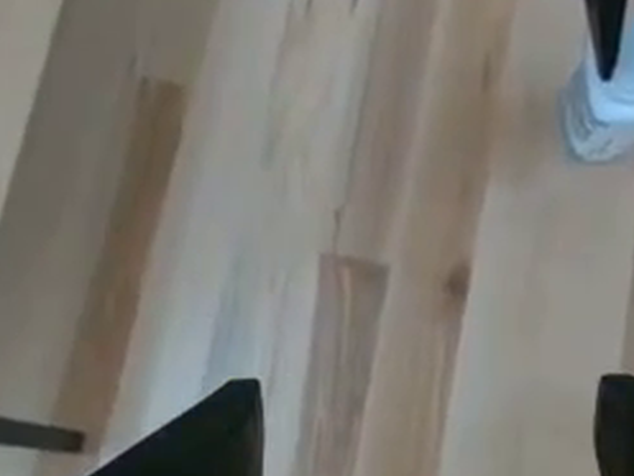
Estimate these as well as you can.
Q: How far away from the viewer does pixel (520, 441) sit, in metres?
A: approximately 0.43 metres
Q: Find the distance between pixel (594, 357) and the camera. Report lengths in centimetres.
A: approximately 44 centimetres
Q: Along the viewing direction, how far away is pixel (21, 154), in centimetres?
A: approximately 33 centimetres
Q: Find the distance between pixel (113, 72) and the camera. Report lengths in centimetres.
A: approximately 50 centimetres
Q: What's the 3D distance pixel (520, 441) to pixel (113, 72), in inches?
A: approximately 12 inches
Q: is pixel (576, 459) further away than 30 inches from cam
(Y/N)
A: N
